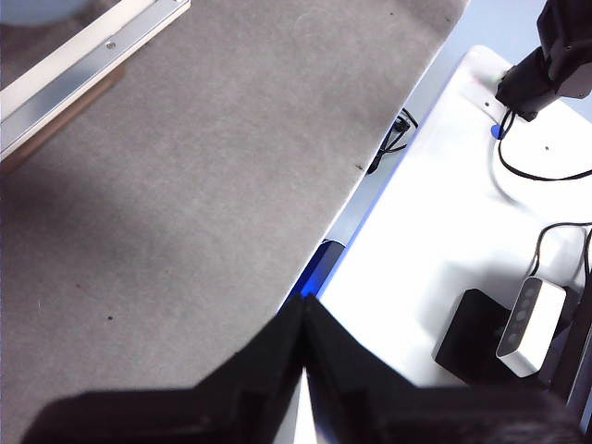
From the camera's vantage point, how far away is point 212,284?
367mm

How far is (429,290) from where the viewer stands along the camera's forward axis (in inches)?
16.59

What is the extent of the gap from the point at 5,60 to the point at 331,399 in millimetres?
431

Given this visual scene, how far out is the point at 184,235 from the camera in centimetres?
37.2

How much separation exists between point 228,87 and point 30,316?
266 millimetres

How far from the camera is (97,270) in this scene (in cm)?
34.6

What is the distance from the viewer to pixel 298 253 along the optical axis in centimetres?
39.5

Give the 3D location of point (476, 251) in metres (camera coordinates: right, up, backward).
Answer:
(0.185, -0.030, -0.448)

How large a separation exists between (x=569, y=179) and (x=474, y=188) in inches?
5.08

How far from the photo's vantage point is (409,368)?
39.5 centimetres

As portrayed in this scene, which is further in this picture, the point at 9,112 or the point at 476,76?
the point at 476,76

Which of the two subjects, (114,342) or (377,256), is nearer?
(114,342)

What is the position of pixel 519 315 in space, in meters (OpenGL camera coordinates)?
(0.175, -0.076, -0.342)

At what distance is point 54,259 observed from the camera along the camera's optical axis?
340mm

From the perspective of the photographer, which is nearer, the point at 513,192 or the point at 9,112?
the point at 9,112

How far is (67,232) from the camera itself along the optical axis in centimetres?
34.7

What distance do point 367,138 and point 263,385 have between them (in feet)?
1.300
